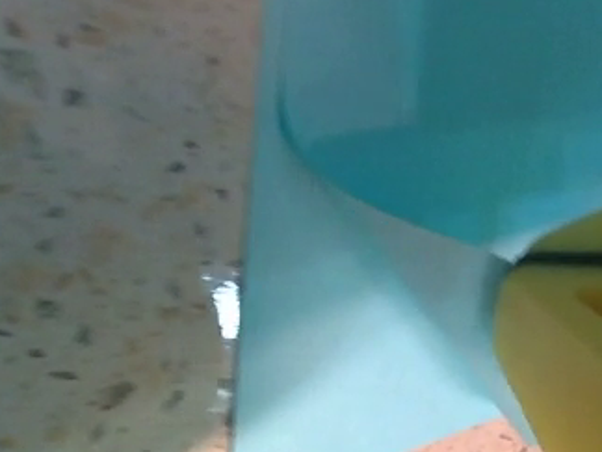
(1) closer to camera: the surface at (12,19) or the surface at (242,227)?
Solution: surface at (12,19)
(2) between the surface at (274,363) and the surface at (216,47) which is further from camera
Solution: surface at (274,363)
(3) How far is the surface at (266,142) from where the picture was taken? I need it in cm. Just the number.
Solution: 9.2
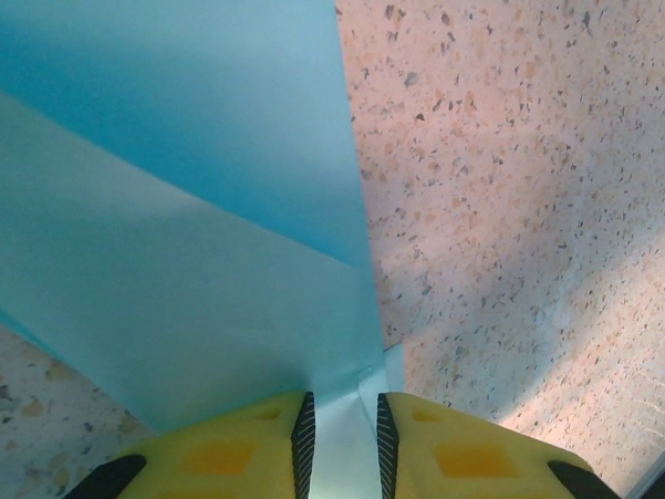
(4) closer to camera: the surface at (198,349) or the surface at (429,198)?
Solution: surface at (198,349)
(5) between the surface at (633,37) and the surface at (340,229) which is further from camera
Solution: surface at (633,37)
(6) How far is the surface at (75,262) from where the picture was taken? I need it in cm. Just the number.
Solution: 6.1
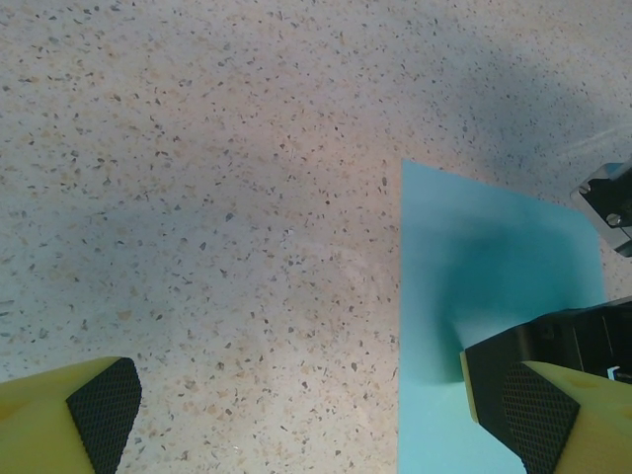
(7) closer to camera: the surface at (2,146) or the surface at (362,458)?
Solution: surface at (2,146)
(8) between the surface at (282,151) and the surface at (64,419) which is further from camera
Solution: surface at (282,151)
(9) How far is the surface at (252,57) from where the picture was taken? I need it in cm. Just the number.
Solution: 20.8
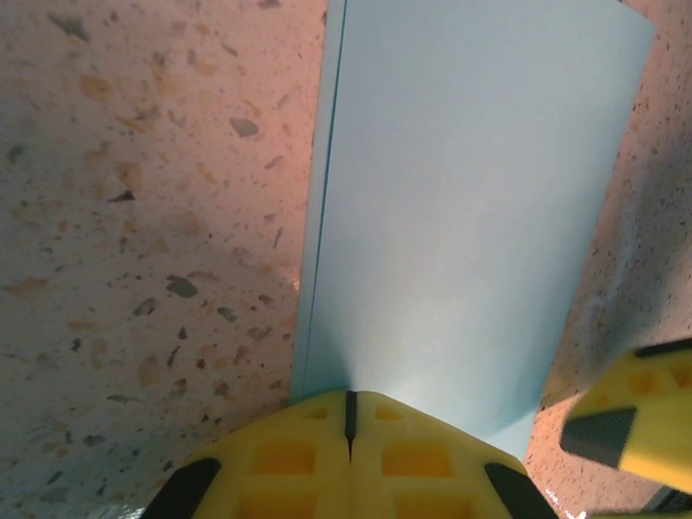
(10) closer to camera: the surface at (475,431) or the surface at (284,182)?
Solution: surface at (284,182)
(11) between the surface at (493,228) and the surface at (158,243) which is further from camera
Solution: surface at (493,228)
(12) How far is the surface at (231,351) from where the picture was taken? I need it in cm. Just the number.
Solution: 7.4
